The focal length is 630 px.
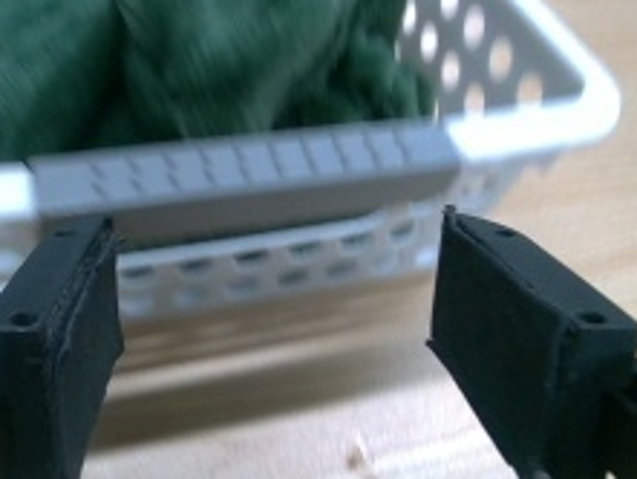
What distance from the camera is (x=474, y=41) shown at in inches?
7.08

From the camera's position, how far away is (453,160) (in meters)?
0.13

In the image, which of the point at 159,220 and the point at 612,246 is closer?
the point at 159,220

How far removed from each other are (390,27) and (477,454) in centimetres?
11.9

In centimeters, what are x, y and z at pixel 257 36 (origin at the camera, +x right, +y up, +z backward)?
(-1.3, 4.1, -12.6)

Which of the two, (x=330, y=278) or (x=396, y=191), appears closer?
(x=396, y=191)

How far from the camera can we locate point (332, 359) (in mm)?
178

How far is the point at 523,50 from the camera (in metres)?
0.17

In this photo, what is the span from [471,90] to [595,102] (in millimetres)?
44

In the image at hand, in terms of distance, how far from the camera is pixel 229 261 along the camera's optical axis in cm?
15.0

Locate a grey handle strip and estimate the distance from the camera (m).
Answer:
(246, 165), 0.113 m

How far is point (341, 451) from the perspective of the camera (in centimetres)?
16.3

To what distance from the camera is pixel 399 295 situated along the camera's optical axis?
0.20 metres

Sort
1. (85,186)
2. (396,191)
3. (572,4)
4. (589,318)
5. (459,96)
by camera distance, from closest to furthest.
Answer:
1. (589,318)
2. (85,186)
3. (396,191)
4. (459,96)
5. (572,4)

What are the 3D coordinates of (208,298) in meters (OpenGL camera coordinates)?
(-0.030, -0.016, -0.168)

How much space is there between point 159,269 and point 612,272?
0.15 m

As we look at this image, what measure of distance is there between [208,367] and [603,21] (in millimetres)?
265

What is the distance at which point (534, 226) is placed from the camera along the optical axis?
226 mm
